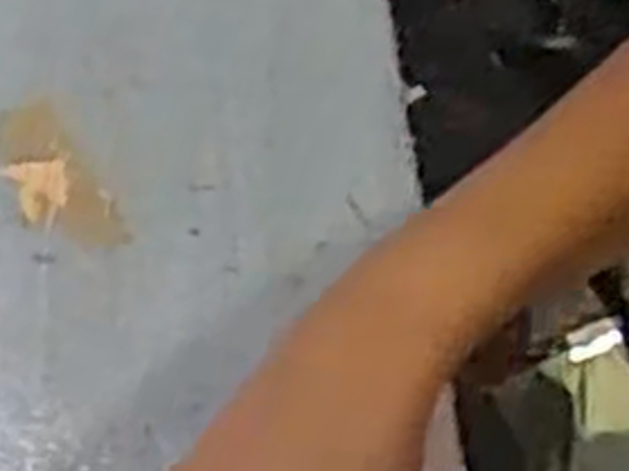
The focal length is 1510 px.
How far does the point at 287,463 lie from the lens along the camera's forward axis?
0.409 m

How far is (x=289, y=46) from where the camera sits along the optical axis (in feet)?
2.141

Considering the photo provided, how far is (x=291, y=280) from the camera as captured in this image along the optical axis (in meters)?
0.560

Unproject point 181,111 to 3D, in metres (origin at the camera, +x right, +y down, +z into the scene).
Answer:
(-0.054, -0.051, 0.622)

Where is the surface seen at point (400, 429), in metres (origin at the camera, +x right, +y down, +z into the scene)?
(0.022, 0.050, 0.410)

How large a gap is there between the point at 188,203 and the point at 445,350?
19.7cm

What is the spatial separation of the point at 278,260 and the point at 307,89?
0.097 meters

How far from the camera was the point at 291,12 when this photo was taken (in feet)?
2.195

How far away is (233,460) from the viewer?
413 mm

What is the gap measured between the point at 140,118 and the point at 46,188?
2.25 inches

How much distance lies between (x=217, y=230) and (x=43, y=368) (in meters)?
0.090

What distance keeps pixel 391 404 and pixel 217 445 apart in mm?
48

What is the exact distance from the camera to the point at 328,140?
0.608 meters

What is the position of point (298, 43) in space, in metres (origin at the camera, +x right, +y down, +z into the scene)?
(-0.007, -0.082, 0.652)

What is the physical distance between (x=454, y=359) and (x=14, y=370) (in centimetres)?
17.9

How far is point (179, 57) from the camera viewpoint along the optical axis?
64.2 centimetres

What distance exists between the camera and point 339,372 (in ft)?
1.346

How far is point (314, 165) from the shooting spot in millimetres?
598
